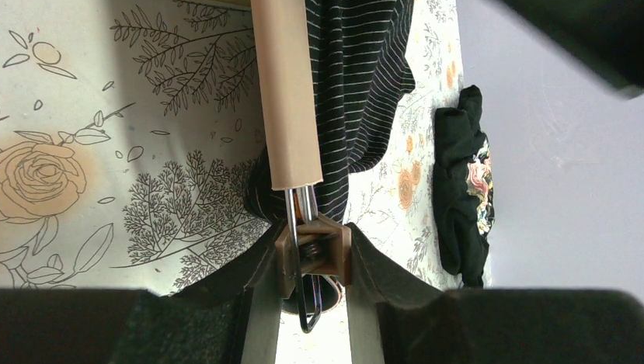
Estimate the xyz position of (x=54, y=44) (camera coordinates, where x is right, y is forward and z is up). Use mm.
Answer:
(-95, 118, 49)

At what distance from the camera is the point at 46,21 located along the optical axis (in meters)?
0.116

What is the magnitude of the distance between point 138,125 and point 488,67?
712mm

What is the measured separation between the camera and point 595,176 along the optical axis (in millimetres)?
643

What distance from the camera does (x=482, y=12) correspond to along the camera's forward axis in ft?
2.147

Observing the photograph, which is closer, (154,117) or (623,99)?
(154,117)

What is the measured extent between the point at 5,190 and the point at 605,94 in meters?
0.804

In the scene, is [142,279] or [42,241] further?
[142,279]

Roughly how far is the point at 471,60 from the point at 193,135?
68.4 centimetres

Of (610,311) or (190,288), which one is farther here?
(190,288)

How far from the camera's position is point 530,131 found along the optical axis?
0.676m

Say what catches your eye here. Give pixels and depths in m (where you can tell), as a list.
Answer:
- underwear (363,72): 0.174 m
- tan wooden hanger bar (289,88)

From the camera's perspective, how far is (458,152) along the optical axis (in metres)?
0.493

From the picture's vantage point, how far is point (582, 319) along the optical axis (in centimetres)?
3.2

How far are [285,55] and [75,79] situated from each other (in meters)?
0.080

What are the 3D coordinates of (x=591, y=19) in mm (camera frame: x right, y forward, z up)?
(79, 98, 48)

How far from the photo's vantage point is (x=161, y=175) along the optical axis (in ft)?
0.487

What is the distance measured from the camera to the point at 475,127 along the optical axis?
1.743 ft
